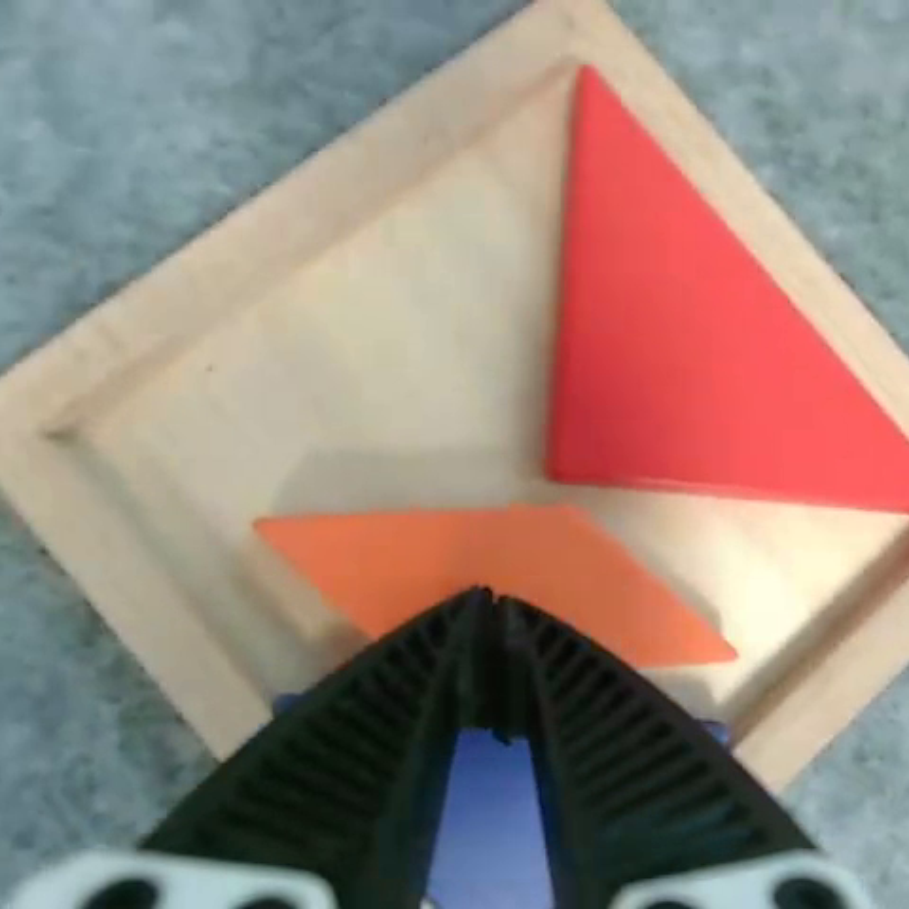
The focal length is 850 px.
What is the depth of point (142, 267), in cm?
13.5
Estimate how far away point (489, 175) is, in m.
0.14
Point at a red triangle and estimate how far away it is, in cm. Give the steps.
Pixel: (695, 383)
Endpoints: (553, 477), (776, 287)
Span in pixels = √((776 − 553)² + (477 − 287)²) = 293 px
Physical span ≈ 4.8 cm
Distance from the camera = focal length × physical span ÷ span in pixels = 850 × 4.8 ÷ 293 = 13.9 cm
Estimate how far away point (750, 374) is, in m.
0.14
